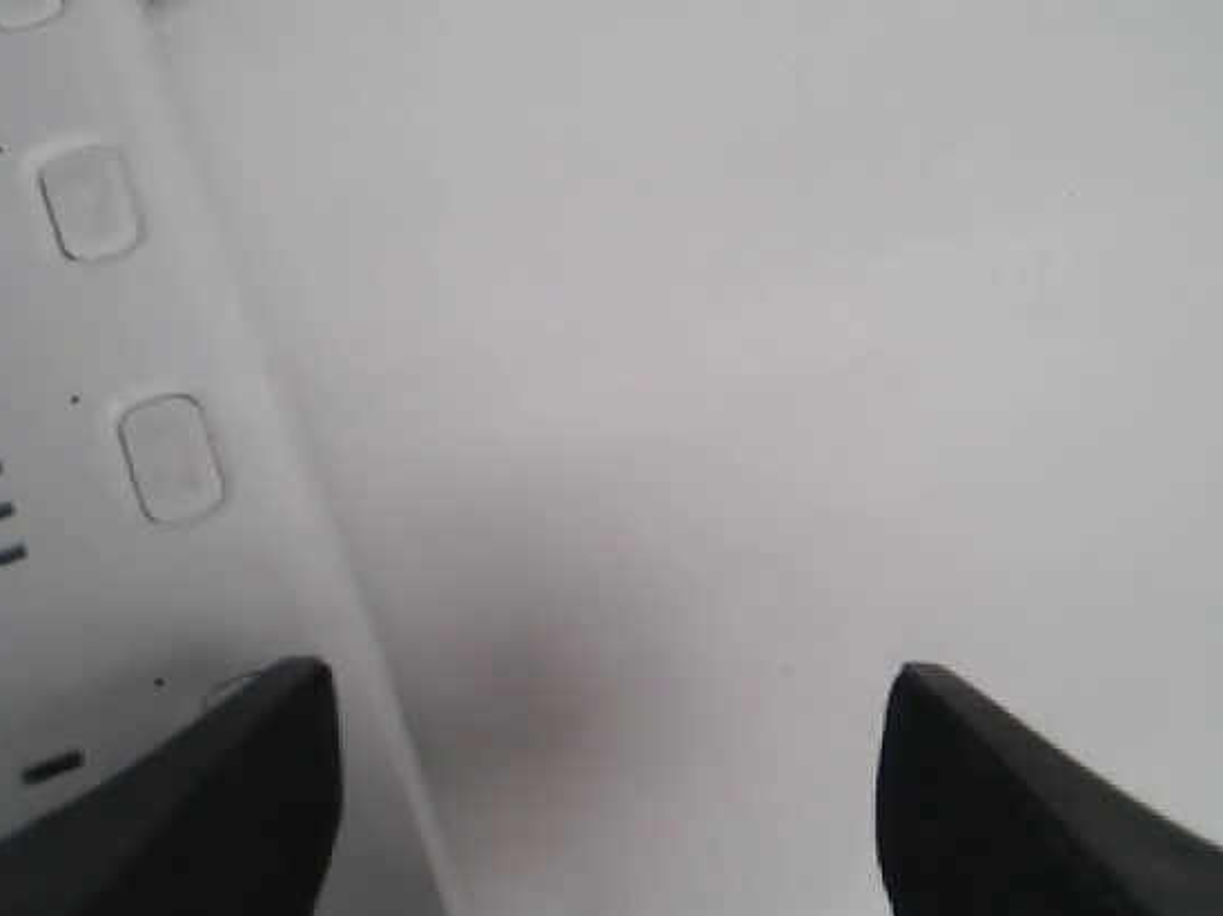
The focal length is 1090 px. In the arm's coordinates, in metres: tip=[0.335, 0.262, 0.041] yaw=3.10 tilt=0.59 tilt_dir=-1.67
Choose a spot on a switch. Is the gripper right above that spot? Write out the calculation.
Switch: at (81, 183)
Going straight down, the gripper lands at: (583, 780)
Gap right in the picture ≈ -0.078 m
Gap up in the picture ≈ 0.085 m
Picture right, in the arm's axes = (cos(yaw), sin(yaw)) = (cos(3.10), sin(3.10)) = (-0.999, 0.042)
Picture up, in the arm's axes = (-sin(yaw), cos(yaw)) = (-0.042, -0.999)
Move = gap right * picture right + gap up * picture up = -0.078 * (-0.999, 0.042) + 0.085 * (-0.042, -0.999) = (0.074, -0.088) m
Goal = tip + move = (0.335, 0.262) + (0.074, -0.088) = (0.409, 0.174) m
Length of the move = sqrt(0.074^2 + (-0.088)^2) = 0.115 m
Lined up (within 0.02 m)? 0.115 >= 0.02, so no
